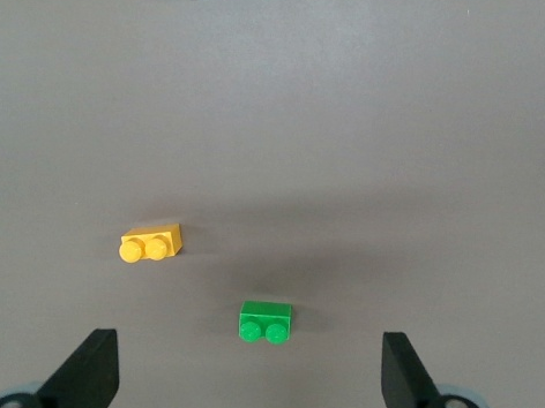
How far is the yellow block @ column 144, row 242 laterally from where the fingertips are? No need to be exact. left: 15 cm
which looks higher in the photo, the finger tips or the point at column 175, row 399 the finger tips
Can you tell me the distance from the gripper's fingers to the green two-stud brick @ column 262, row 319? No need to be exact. about 40 cm
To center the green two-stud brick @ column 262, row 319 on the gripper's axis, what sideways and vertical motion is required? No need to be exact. left: 1 cm and down: 15 cm
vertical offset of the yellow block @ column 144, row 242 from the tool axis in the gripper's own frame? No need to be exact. down: 5 cm
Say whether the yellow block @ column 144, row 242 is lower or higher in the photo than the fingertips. higher
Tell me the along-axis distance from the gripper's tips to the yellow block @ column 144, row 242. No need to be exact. about 36 cm
